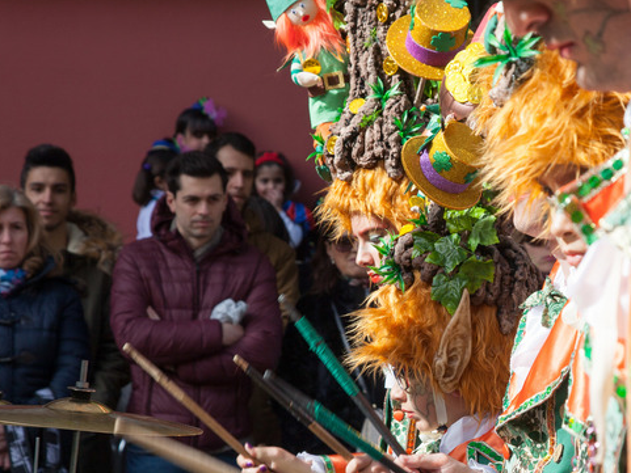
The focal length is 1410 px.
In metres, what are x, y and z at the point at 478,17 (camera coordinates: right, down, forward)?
(0.58, -0.78, 5.03)

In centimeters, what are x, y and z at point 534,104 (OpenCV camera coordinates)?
(43, -26, 275)

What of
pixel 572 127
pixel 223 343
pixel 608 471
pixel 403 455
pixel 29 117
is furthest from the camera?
pixel 29 117

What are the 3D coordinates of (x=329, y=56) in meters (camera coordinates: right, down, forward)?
(0.05, -0.55, 4.35)

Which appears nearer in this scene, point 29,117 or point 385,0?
point 385,0

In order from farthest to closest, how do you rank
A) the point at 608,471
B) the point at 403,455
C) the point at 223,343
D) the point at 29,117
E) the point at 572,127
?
1. the point at 29,117
2. the point at 223,343
3. the point at 403,455
4. the point at 572,127
5. the point at 608,471

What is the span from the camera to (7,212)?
19.1 ft

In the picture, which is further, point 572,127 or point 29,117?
point 29,117

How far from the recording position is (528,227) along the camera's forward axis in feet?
9.46

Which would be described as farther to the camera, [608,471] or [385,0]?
[385,0]

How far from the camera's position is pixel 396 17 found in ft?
13.3

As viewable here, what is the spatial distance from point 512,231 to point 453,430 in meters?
0.57

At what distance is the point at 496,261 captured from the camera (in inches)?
155

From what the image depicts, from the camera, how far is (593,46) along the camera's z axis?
155cm

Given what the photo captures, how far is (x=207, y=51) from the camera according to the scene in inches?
334

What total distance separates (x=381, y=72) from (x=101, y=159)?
4.63 m

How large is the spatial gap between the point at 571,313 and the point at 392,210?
1577 mm

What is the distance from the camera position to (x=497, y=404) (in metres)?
3.82

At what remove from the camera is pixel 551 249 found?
3005mm

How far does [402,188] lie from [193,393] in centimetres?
197

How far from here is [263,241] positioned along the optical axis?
20.7 feet

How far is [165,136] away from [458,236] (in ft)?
15.6

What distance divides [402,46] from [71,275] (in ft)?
8.79
